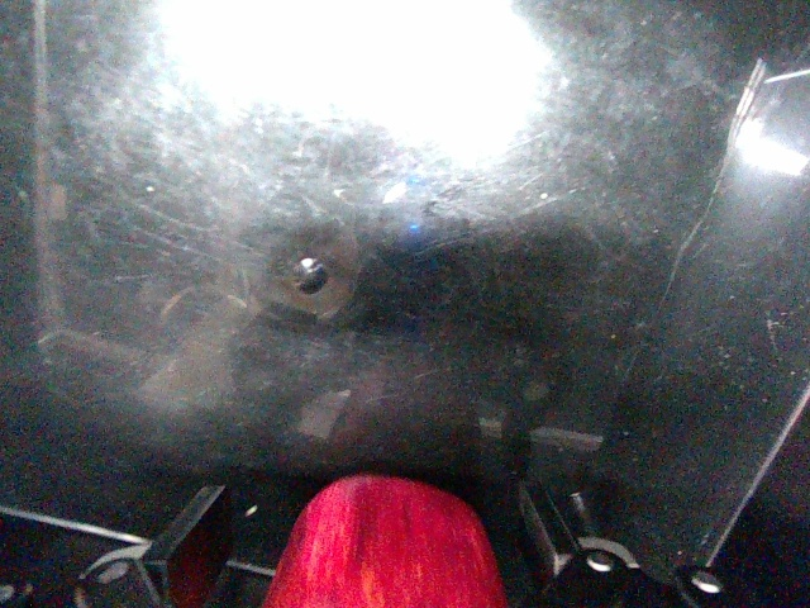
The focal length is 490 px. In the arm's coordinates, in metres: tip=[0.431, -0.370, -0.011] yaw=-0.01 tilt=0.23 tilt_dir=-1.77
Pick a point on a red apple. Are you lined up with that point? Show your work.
Red apple: at (380, 551)
Where the gripper would land: (378, 495)
Error right in the picture ≈ 0.005 m
Error up in the picture ≈ 0.015 m, ignoring height (the point only appears below the landing spot because of the viewpoint)
Picture right, in the arm's axes = (cos(yaw), sin(yaw)) = (cos(-0.01), sin(-0.01)) = (1.000, -0.010)
Picture up, in the arm's axes = (-sin(yaw), cos(yaw)) = (0.010, 1.000)
Move = error right × picture right + error up × picture up = 0.005 × (1.000, -0.010) + 0.015 × (0.010, 1.000) = (0.005, 0.015) m
Goal = tip + move = (0.431, -0.370) + (0.005, 0.015) = (0.436, -0.355) m
Distance to move = √(0.005² + 0.015²) = 0.016 m
Lined up (within 0.02 m)? 0.016 < 0.02, so yes
